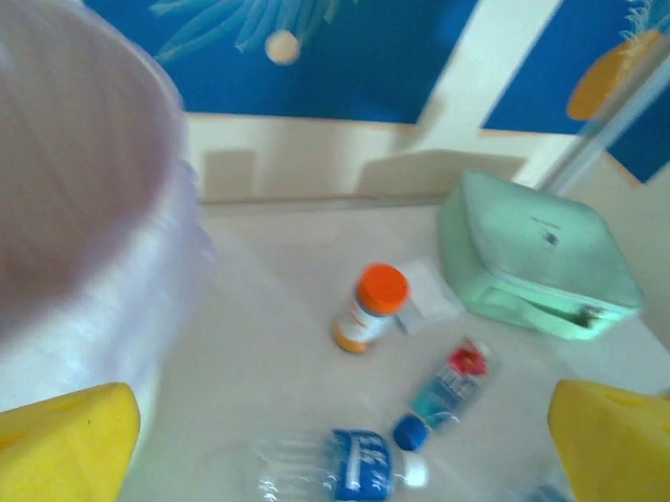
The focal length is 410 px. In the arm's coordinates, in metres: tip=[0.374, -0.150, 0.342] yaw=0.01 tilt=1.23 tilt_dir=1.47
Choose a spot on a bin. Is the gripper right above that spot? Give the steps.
Bin: pixel (94, 240)
Where the gripper would land: below the image
Gap right in the image ≈ -0.148 m
Gap up in the image ≈ 0.194 m
Image right, in the arm's axes = (cos(yaw), sin(yaw)) = (cos(0.01), sin(0.01)) = (1.000, 0.010)
Image up, in the arm's axes = (-sin(yaw), cos(yaw)) = (-0.010, 1.000)
Move = gap right · image right + gap up · image up = -0.148 · (1.000, 0.010) + 0.194 · (-0.010, 1.000) = (-0.150, 0.193) m
Target = tip + move = (0.374, -0.150) + (-0.150, 0.193) = (0.224, 0.043) m
Distance to move = √((-0.150)² + 0.193²) = 0.244 m
Lined up (within 0.02 m)? 0.244 ≥ 0.02, so no
